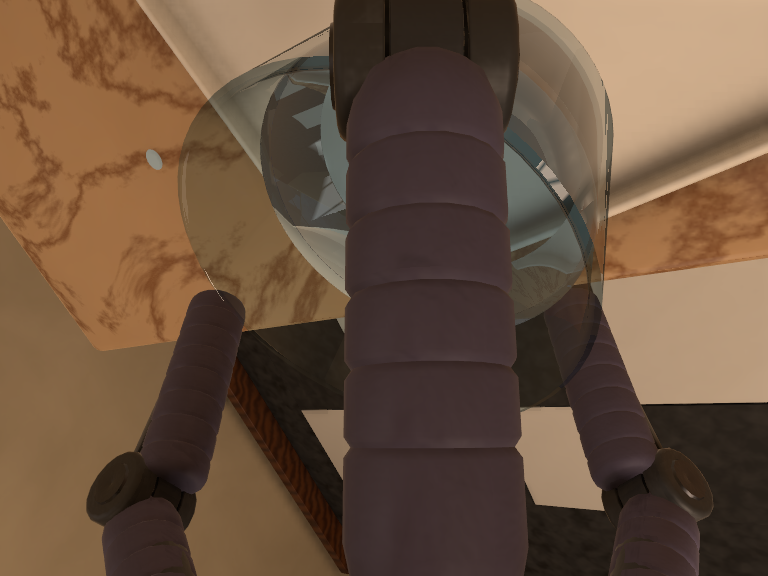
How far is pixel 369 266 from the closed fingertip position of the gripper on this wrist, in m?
0.085

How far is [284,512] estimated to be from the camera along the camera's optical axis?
211.1cm

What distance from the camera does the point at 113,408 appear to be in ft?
5.527

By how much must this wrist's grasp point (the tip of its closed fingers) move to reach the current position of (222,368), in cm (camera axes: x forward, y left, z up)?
(0.2, 3.9, -2.9)

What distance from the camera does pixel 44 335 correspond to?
1568 mm

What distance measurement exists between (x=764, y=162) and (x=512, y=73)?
0.262 meters

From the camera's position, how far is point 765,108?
0.244 meters

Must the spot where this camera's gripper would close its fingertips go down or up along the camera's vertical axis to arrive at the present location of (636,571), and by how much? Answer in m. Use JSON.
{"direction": "down", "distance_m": 0.057}

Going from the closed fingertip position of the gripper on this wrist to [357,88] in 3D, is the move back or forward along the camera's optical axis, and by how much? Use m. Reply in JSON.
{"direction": "back", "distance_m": 0.079}

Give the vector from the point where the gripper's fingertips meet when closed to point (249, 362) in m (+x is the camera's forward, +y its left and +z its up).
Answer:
(1.837, 0.444, -0.255)

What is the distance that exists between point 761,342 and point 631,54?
3.472 feet

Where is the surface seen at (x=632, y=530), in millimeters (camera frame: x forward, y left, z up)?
(106, -44, -43)

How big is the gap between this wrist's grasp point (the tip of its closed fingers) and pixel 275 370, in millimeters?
1845

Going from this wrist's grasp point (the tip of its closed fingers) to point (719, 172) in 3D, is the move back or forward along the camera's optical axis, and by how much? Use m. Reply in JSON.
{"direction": "forward", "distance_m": 0.117}

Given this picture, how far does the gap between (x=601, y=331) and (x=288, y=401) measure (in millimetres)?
1915

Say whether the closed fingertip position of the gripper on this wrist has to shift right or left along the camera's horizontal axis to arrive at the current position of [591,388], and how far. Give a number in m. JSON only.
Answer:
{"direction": "right", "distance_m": 0.041}

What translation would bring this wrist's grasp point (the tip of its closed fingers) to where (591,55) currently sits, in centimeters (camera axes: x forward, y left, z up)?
(13.4, -8.9, 9.1)

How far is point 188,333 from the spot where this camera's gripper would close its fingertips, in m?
0.052

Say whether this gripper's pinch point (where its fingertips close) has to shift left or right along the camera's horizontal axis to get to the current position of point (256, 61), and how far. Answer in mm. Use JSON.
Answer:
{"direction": "left", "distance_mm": 78}

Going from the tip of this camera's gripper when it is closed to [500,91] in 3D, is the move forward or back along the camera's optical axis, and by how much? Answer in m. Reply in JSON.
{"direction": "back", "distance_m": 0.079}
